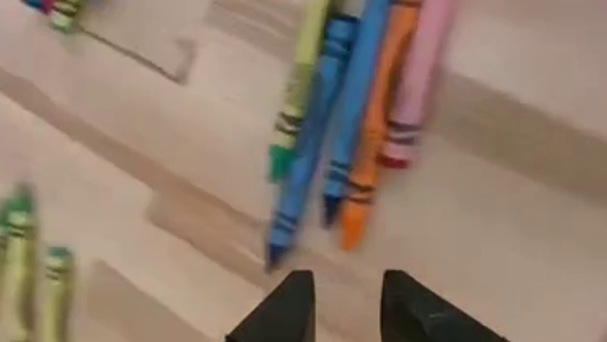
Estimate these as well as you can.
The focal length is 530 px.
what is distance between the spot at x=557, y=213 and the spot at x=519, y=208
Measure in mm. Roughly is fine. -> 10
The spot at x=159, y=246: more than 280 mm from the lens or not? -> no
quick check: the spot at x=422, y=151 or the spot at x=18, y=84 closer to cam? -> spot at x=422, y=151
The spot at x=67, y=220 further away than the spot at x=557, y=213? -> yes
